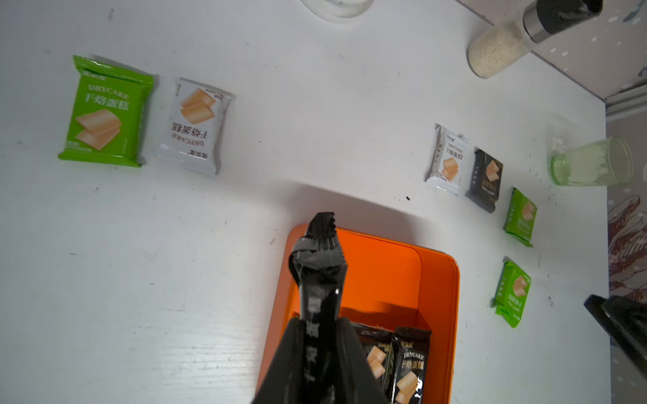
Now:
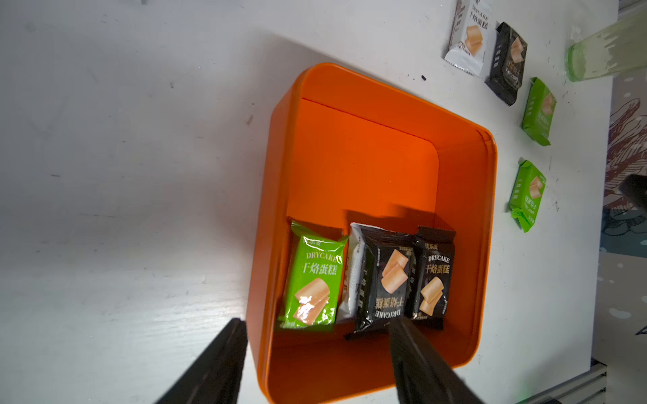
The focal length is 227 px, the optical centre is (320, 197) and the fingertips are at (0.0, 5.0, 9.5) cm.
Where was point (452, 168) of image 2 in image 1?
[430, 274]
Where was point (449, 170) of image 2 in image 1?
[428, 276]
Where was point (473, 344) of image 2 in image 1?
out of view
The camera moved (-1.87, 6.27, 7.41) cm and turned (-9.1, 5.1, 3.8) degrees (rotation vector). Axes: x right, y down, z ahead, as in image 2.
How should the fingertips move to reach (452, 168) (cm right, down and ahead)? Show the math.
Match in image 1: (430, 274)
Lens distortion: small, but non-square pixels can throw off triangulation
Estimated depth ≈ 23.1 cm
Right of the camera ≈ 13.5 cm
Down from the camera ≈ -2.8 cm
Offset = (right, down, depth) - fingertips = (13.5, -2.8, 23.1) - (0.0, 5.0, 9.5) = (13.5, -7.8, 13.6) cm
Between the fingers? no
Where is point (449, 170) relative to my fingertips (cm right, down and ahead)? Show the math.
Match in image 1: (428, 276)
Lens distortion: small, but non-square pixels can throw off triangulation
Estimated depth ≈ 23.3 cm
Right of the camera ≈ 13.3 cm
Down from the camera ≈ -2.6 cm
Offset = (right, down, depth) - fingertips = (13.3, -2.6, 23.3) - (0.0, 5.0, 9.5) = (13.3, -7.6, 13.8) cm
Between the fingers? no
